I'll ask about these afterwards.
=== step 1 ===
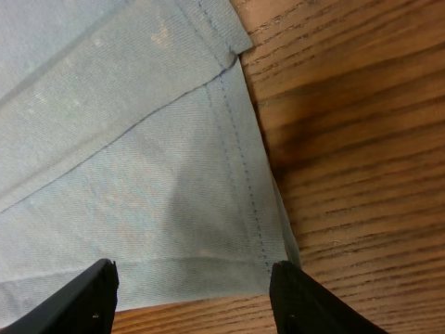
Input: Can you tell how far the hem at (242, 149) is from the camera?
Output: approximately 12.6 cm
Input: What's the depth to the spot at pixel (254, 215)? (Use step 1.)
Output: approximately 13.3 cm
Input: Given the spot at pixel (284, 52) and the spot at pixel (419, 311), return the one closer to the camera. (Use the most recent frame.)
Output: the spot at pixel (284, 52)
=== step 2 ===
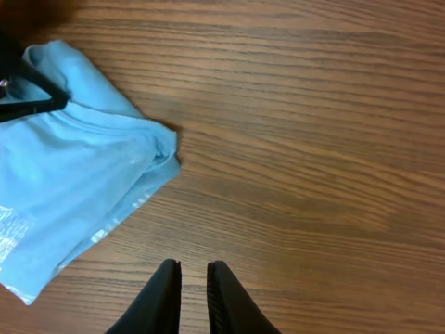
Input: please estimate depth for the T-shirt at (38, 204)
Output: approximately 28.2 cm
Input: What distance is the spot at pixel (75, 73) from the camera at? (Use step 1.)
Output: approximately 12.8 cm
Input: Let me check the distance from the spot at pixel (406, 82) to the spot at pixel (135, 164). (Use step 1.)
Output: approximately 11.1 cm
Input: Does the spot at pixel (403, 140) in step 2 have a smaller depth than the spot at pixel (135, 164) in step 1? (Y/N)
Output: N
